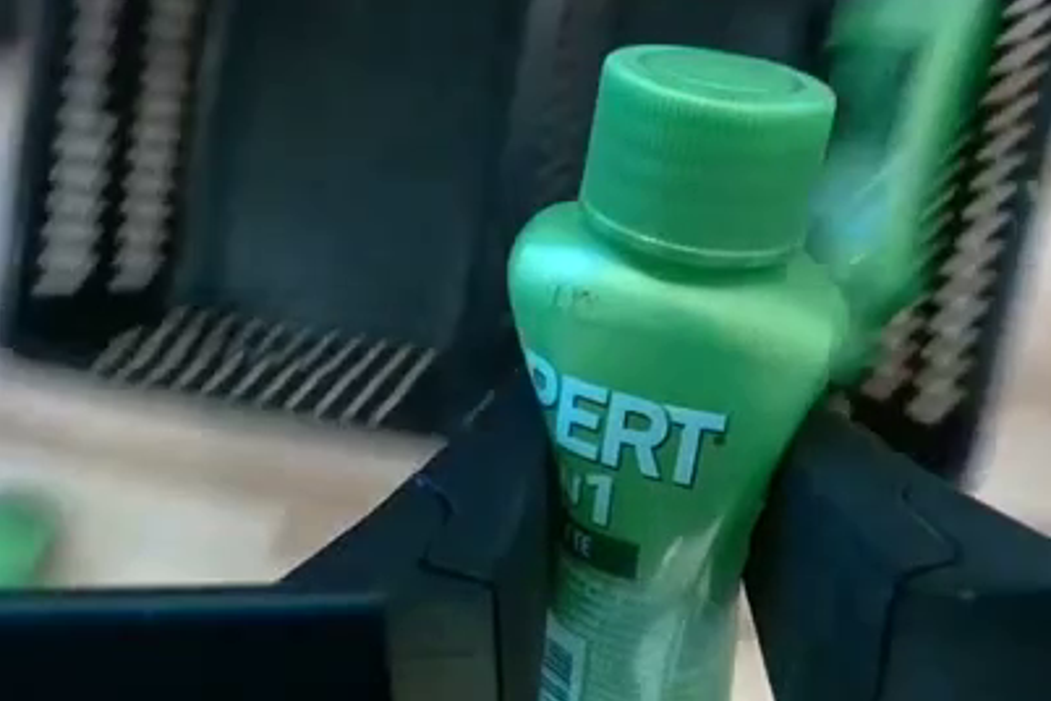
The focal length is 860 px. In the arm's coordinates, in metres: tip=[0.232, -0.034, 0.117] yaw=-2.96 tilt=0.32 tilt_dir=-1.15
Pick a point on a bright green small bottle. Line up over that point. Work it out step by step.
Bright green small bottle: at (678, 309)
Spot straight below the gripper: (654, 417)
Error right in the image ≈ 0.001 m
Error up in the image ≈ 0.017 m
Image right, in the arm's axes = (cos(yaw), sin(yaw)) = (cos(-2.96), sin(-2.96)) = (-0.984, -0.181)
Image up, in the arm's axes = (-sin(yaw), cos(yaw)) = (0.181, -0.984)
Move = error right · image right + error up · image up = 0.001 · (-0.984, -0.181) + 0.017 · (0.181, -0.984) = (0.002, -0.017) m
Goal = tip + move = (0.232, -0.034) + (0.002, -0.017) = (0.234, -0.051) m
Distance to move = √(0.002² + (-0.017)²) = 0.017 m
Lined up before the move (within 0.02 m)? 0.017 < 0.02, so yes
